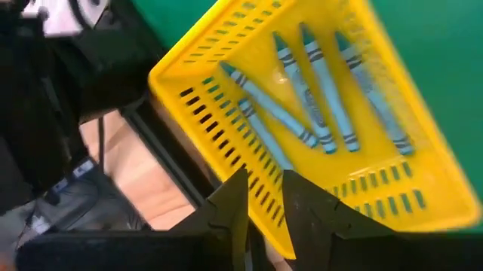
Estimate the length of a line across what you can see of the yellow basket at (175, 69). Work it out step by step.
Physical size ~ 11.3 cm
Opposite edges: (221, 181), (410, 77)
Size in the image = sqrt((410 - 221)**2 + (181 - 77)**2) = 216 px
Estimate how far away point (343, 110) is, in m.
0.160
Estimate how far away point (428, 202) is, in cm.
12.7
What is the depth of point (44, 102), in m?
0.113
